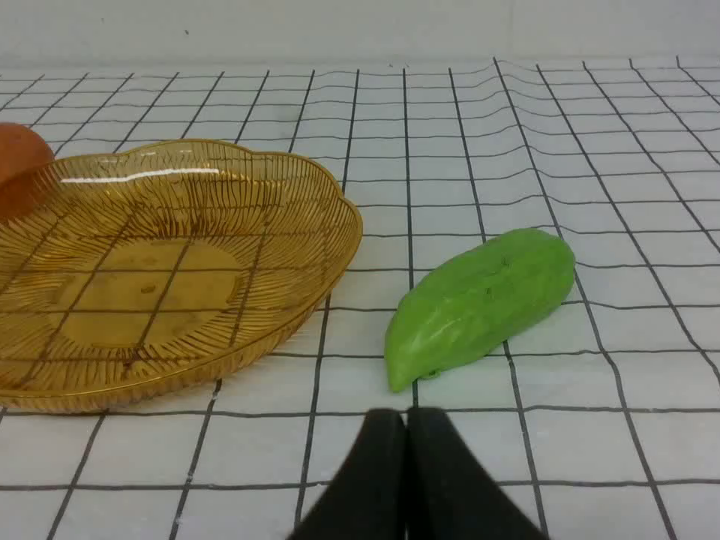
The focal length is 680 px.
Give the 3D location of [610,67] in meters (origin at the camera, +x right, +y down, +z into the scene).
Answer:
(0.257, -0.208, 0.698)

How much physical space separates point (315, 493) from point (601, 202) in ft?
0.98

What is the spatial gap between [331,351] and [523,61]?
496 millimetres

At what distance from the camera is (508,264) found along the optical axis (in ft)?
1.10

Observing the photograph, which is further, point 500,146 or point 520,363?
point 500,146

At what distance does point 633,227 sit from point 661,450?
193 millimetres

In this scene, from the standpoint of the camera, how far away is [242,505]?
0.28m

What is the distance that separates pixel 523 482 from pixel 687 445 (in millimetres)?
76

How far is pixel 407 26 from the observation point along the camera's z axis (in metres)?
0.72

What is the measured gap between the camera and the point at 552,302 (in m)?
0.35

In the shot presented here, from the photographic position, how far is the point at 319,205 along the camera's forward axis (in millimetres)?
434

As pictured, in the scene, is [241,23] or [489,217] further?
[241,23]

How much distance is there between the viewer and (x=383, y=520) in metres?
0.08

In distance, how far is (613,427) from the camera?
0.980 ft

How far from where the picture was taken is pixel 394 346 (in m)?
0.31

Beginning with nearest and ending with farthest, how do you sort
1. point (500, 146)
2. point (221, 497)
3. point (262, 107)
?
1. point (221, 497)
2. point (500, 146)
3. point (262, 107)

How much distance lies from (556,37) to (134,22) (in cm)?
44.6

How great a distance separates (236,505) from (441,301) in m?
0.13

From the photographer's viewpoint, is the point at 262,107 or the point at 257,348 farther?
the point at 262,107

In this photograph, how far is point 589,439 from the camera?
0.29m

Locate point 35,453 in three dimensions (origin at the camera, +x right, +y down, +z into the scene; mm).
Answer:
(-143, 81, 305)

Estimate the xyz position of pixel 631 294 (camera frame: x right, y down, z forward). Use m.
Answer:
(0.154, 0.014, 0.381)

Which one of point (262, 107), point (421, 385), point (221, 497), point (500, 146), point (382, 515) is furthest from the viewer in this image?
point (262, 107)
